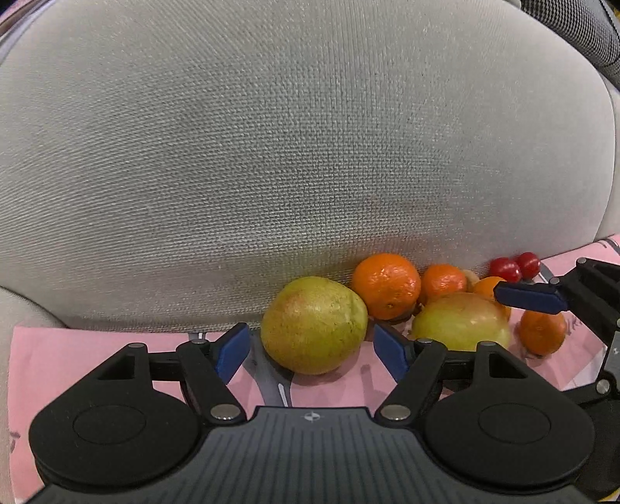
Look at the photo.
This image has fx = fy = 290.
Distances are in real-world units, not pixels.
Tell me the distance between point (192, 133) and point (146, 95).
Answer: Around 3.8 centimeters, point to point.
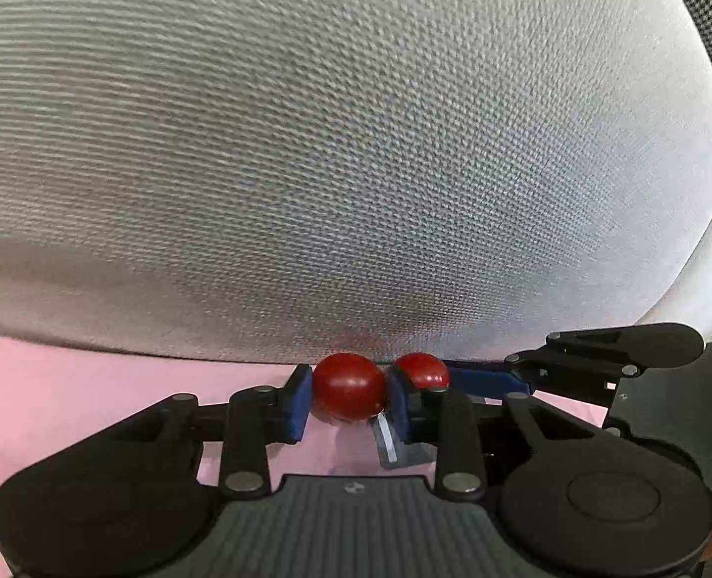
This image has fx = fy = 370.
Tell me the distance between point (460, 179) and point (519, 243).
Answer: Around 5.3 centimeters, point to point.
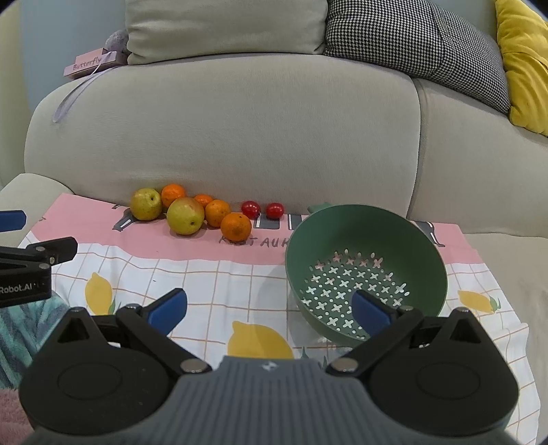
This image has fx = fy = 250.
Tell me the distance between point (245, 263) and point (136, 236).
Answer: Around 19.9 centimeters, point to point.
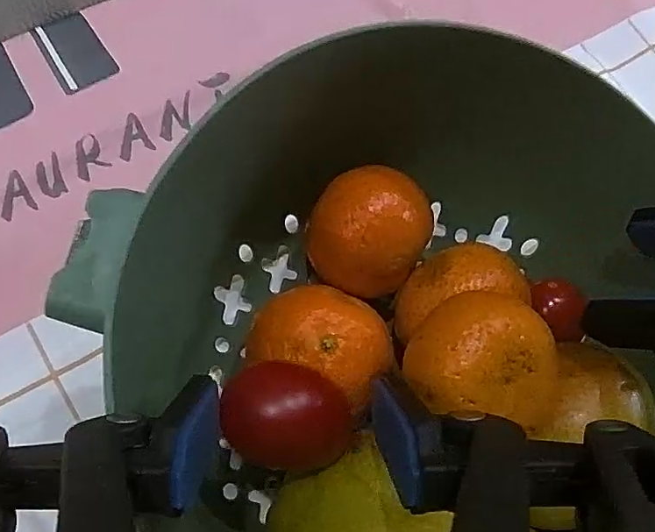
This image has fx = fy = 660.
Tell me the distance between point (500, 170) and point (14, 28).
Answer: Around 21.8 centimeters, point to point.
